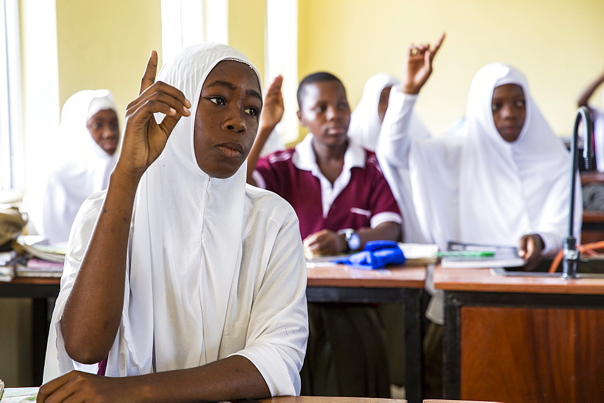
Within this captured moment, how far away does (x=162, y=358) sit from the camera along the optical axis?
48.7 inches

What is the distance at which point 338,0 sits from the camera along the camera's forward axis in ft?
24.0

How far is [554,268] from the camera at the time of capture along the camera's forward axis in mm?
2285

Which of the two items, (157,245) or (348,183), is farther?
(348,183)

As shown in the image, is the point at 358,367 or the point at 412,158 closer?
the point at 358,367

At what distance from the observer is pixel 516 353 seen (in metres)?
1.96

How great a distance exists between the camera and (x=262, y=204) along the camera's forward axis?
1.40 meters

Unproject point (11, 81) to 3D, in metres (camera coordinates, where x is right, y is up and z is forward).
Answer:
(-1.31, 0.54, 2.82)

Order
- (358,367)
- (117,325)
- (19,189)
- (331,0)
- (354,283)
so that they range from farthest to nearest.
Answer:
(331,0)
(19,189)
(358,367)
(354,283)
(117,325)

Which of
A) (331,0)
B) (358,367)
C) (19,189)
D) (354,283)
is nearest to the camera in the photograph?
(354,283)

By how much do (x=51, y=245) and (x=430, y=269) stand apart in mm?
1585

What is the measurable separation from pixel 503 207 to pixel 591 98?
440 cm

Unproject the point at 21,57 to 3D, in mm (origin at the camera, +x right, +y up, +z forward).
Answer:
(-1257, 646, 2814)

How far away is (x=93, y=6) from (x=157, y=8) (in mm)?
432

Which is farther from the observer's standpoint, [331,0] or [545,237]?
[331,0]

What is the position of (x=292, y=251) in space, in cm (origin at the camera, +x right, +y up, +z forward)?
(-2, -11, 135)

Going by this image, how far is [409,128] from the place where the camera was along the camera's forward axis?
126 inches

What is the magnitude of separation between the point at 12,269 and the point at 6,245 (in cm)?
11

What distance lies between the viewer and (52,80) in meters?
2.83

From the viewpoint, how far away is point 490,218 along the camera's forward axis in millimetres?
3100

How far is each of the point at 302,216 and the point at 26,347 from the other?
1323 mm

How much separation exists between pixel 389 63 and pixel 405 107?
433 cm

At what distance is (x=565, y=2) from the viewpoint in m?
6.77
